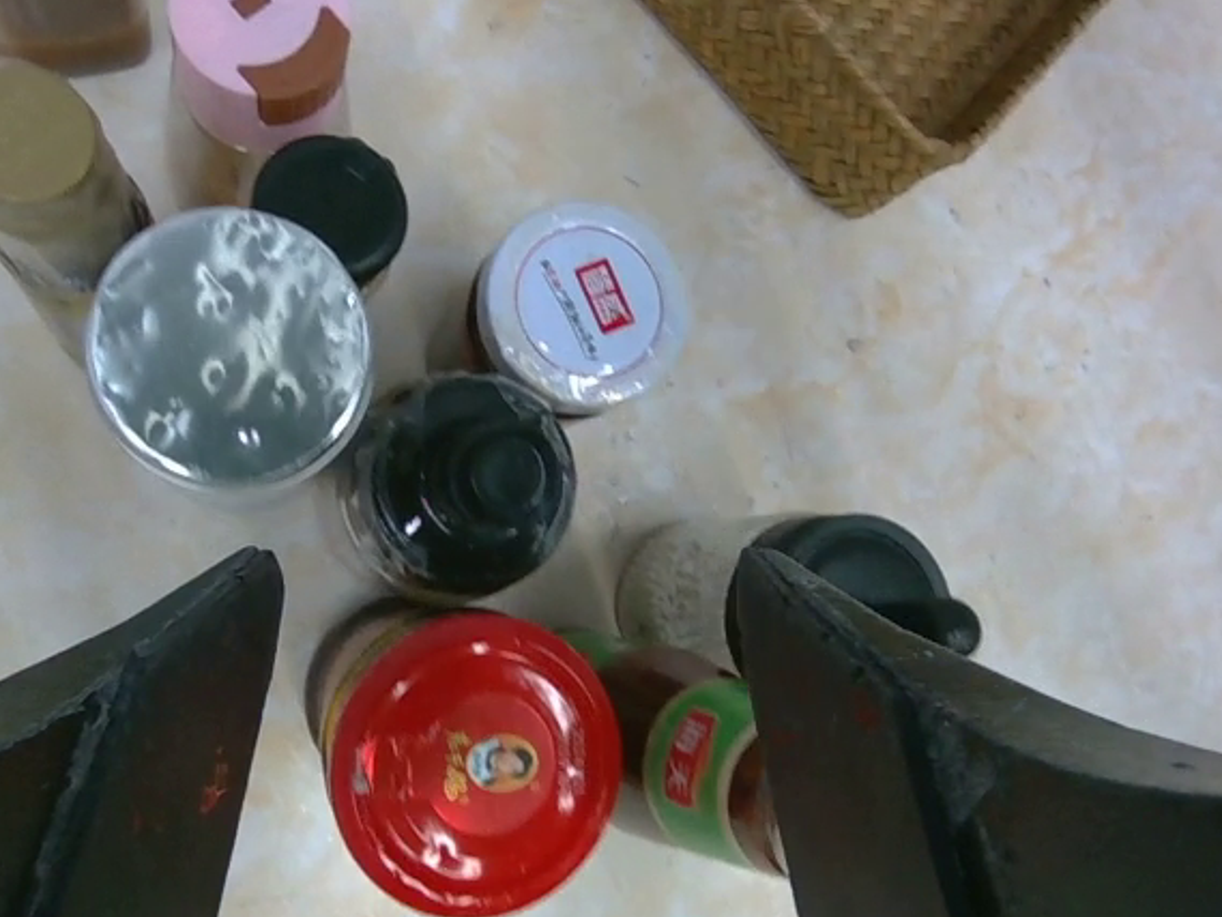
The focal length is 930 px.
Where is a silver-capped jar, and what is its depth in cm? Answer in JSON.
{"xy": [228, 353], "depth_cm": 18.5}
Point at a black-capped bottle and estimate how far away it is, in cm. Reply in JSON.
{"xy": [456, 482], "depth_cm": 20.6}
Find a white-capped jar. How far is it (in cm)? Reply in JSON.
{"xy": [580, 303], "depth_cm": 26.3}
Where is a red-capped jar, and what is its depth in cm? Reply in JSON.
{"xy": [473, 759], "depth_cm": 20.1}
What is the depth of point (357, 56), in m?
0.357
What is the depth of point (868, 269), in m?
0.405
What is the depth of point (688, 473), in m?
0.371
